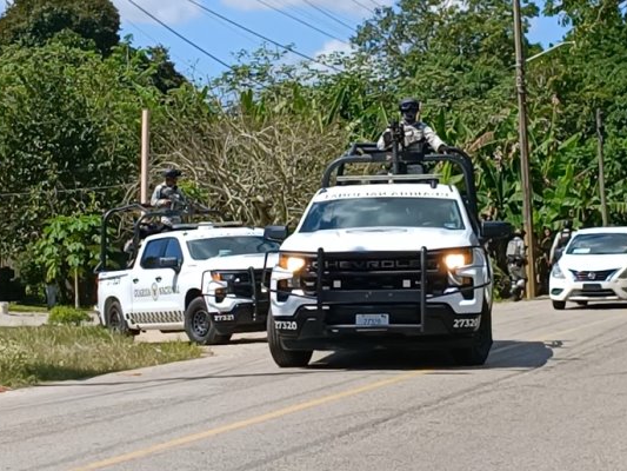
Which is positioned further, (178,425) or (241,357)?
(241,357)

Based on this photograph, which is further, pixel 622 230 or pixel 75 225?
pixel 75 225

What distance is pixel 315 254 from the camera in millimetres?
13465

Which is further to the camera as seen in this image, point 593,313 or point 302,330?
point 593,313

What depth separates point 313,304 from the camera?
1348 centimetres

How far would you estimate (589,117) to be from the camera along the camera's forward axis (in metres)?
57.4

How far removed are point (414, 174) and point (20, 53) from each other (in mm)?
35349

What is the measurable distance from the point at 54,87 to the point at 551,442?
33844 millimetres

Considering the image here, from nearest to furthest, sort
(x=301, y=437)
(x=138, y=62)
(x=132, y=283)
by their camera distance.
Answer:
(x=301, y=437) → (x=132, y=283) → (x=138, y=62)

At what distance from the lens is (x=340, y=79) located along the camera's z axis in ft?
157

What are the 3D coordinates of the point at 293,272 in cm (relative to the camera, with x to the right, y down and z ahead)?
(-21, 39, 1365)

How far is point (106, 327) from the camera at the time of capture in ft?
71.5

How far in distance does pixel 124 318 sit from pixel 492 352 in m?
7.62

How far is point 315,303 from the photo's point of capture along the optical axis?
13472 mm

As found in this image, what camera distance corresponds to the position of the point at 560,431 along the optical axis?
9.74 meters

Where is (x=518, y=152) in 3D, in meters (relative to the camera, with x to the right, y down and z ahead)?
(6.15, -2.49, 39.02)

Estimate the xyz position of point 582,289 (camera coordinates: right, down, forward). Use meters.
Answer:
(5.43, 1.08, 26.20)

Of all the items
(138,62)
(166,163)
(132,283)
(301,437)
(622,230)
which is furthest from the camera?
(138,62)

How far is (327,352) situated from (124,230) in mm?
22172

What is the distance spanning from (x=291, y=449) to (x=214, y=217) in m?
26.4

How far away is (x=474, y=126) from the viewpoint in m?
47.4

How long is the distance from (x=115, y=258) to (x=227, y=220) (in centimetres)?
544

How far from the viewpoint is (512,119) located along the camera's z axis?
1646 inches
